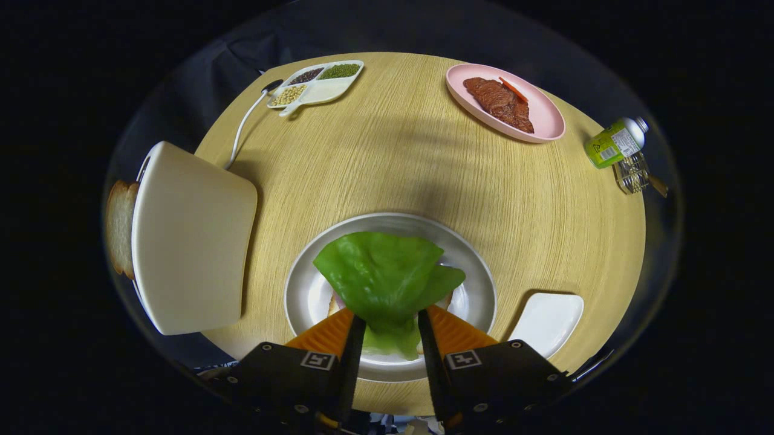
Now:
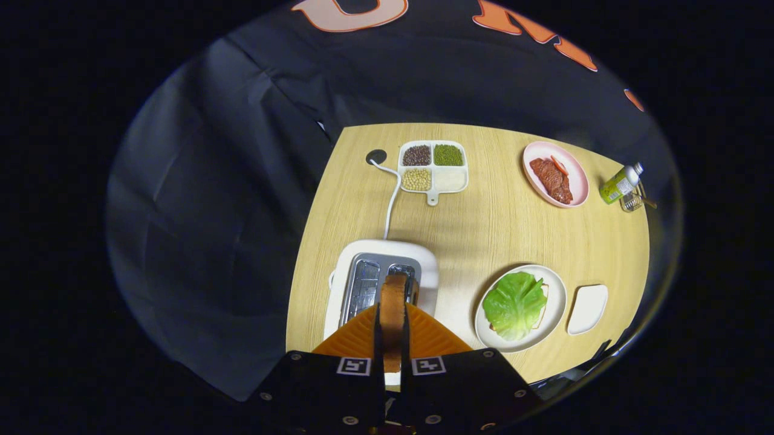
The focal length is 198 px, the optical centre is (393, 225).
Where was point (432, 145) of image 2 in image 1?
[329, 66]
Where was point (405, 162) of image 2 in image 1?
[290, 83]
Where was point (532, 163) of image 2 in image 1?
[466, 81]
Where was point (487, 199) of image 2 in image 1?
[369, 110]
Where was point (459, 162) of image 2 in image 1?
[349, 74]
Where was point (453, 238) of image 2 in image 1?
[297, 159]
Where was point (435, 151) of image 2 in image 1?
[327, 69]
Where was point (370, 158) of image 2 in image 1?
[265, 88]
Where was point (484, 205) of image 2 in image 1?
[360, 117]
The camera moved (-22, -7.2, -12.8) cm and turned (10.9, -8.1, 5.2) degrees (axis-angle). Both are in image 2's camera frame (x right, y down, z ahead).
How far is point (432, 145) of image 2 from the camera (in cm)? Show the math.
Same point in image 1: (329, 66)
Lens distortion: too large to triangulate
Depth ≈ 46.8 cm
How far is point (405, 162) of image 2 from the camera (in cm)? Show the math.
Same point in image 1: (290, 83)
Lens distortion: too large to triangulate
Depth ≈ 46.2 cm
